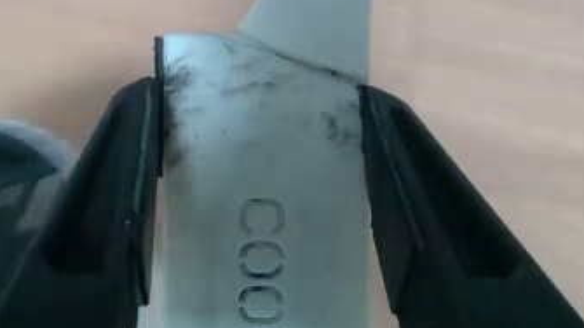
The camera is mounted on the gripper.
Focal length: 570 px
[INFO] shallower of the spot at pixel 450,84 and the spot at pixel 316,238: the spot at pixel 316,238
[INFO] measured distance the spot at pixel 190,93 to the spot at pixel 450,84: 41.1 cm
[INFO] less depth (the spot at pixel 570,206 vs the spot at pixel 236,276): the spot at pixel 236,276
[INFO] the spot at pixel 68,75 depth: 50.9 cm
